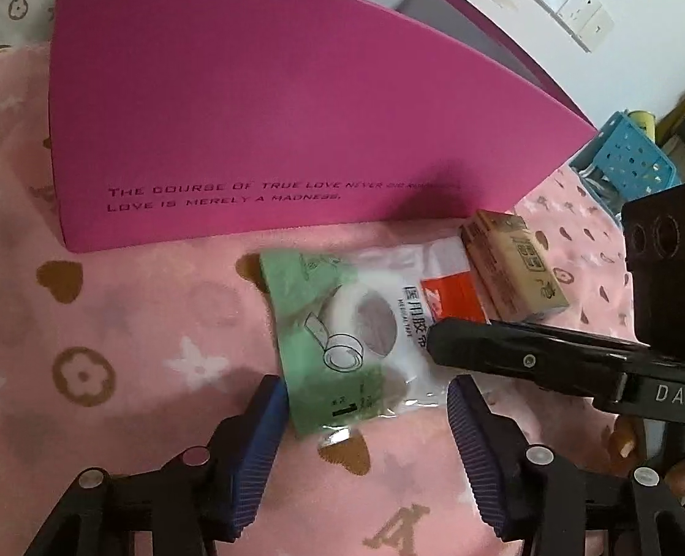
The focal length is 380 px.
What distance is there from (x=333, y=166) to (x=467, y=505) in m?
0.145

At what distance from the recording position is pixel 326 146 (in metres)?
0.128

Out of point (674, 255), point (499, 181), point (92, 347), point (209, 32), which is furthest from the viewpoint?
point (499, 181)

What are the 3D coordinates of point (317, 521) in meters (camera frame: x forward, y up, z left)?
(0.102, -0.077, 0.009)

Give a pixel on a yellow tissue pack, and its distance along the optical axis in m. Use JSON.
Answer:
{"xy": [514, 263], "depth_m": 0.200}

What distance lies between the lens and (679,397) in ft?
0.294

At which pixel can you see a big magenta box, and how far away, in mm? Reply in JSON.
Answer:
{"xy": [257, 113], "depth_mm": 102}

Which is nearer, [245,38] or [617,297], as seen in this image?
[245,38]

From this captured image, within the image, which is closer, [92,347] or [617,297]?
[92,347]

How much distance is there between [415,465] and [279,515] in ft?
0.184

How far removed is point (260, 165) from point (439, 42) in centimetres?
7.2

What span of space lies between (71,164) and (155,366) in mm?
68

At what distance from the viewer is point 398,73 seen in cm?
10.7

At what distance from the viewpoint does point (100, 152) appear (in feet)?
0.285

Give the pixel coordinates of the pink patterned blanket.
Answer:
(30,321)

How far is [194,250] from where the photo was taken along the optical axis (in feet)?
0.464

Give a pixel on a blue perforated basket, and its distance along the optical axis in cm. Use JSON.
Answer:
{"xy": [634, 156], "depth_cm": 69.2}

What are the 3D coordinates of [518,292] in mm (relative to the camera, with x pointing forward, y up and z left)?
(192, -8, -96)

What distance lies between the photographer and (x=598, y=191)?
31.57 inches

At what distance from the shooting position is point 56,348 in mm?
95

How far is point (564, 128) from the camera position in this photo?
18.3 cm
